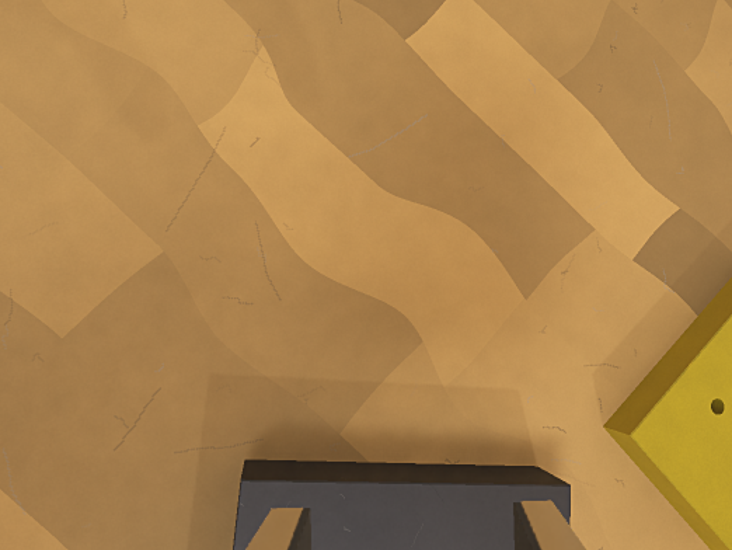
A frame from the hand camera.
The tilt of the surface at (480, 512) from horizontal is 0°.
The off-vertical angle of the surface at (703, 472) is 90°.
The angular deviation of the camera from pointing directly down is 9°.
